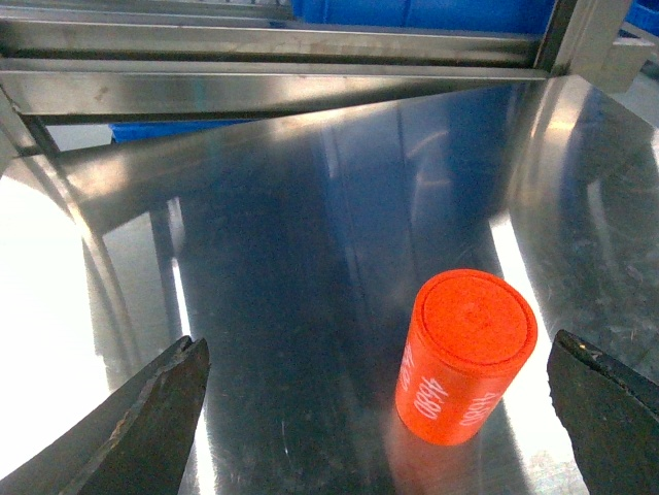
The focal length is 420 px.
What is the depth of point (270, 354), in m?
0.24
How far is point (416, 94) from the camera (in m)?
0.49
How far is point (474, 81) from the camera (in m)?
0.51
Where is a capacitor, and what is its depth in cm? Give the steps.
Pixel: (465, 357)
Endpoints: (409, 324), (505, 388)
Size in pixels = √((505 − 409)² + (388 − 324)²) = 115 px
Physical size ≈ 4.2 cm
Distance = focal length × physical size ÷ size in pixels = 420 × 4.2 ÷ 115 = 15.3 cm
